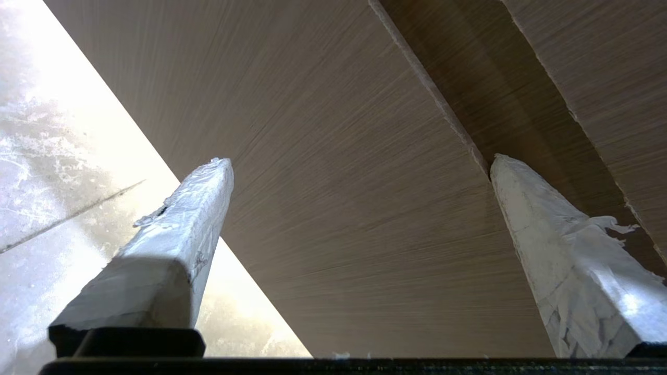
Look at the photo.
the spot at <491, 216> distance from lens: 136 mm
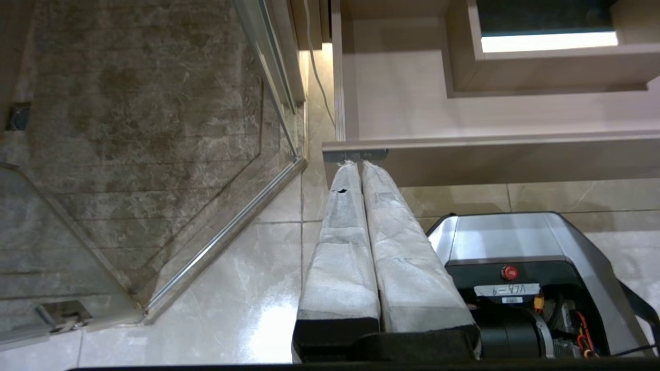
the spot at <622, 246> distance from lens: 864 mm
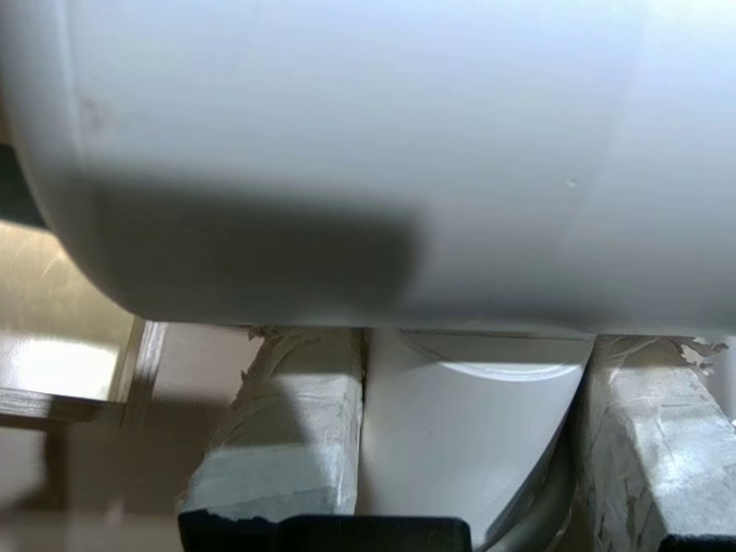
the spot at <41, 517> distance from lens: 551 mm
